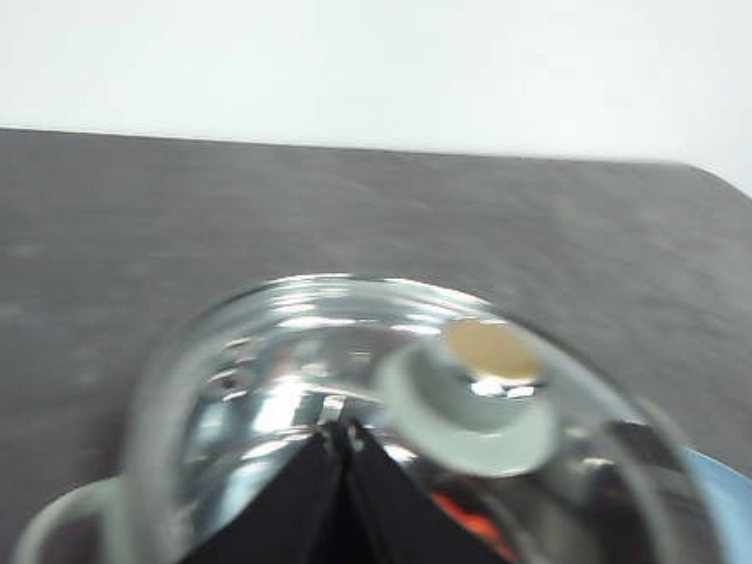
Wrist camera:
Relative to my fingertips, how far to the side is the lid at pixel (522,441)?
(A) left: 7 centimetres (B) right: 7 centimetres
(B) right: 7 centimetres
What is the depth gap between the gripper fingertips and the lid, along the approach direction only?
(A) 21 centimetres (B) 33 centimetres (C) 13 centimetres (D) 8 centimetres
(C) 13 centimetres
